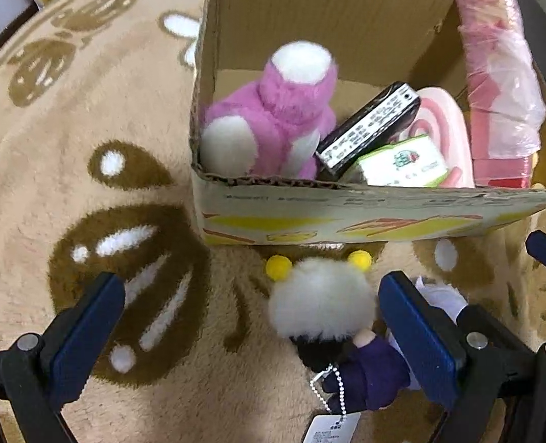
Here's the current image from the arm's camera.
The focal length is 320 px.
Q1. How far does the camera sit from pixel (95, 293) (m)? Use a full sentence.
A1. From the lens, pixel (95, 293) is about 0.088 m away.

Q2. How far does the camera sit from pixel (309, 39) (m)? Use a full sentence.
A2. From the lens, pixel (309, 39) is about 0.199 m away.

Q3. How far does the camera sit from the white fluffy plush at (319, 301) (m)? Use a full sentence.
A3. From the lens, the white fluffy plush at (319, 301) is about 0.157 m away.

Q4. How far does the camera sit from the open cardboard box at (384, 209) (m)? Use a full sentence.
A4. From the lens, the open cardboard box at (384, 209) is about 0.125 m away.

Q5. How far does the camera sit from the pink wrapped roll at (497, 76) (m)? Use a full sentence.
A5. From the lens, the pink wrapped roll at (497, 76) is about 0.144 m away.

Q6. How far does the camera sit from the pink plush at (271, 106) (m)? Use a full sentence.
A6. From the lens, the pink plush at (271, 106) is about 0.108 m away.

